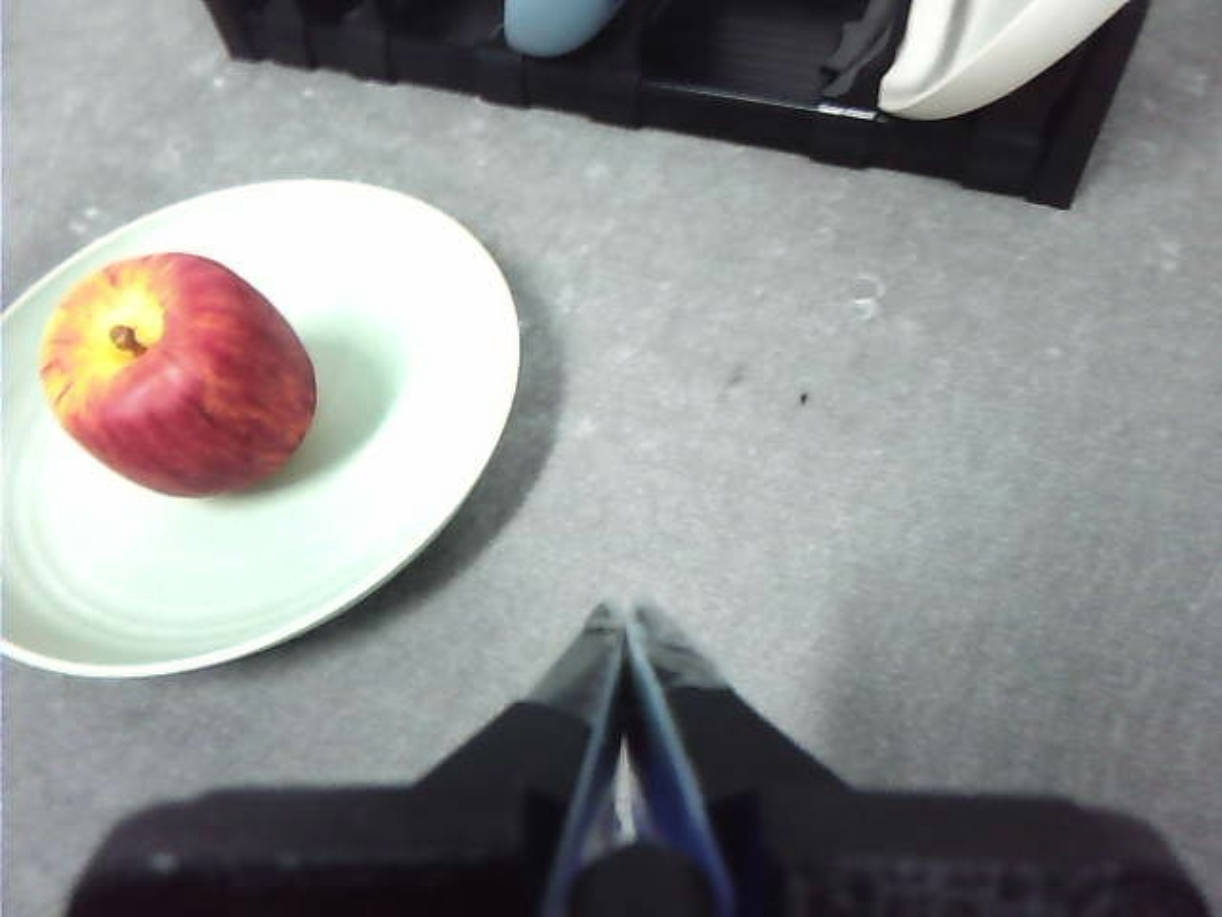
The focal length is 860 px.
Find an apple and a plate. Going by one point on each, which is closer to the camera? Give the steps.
Apple: pixel (176, 373), depth: about 23.7 cm
Plate: pixel (128, 581), depth: about 27.3 cm
Compare the depths: 23.7 < 27.3
Closer to the camera: apple
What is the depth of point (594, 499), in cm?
28.0
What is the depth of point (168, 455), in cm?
24.6
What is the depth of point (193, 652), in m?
0.246
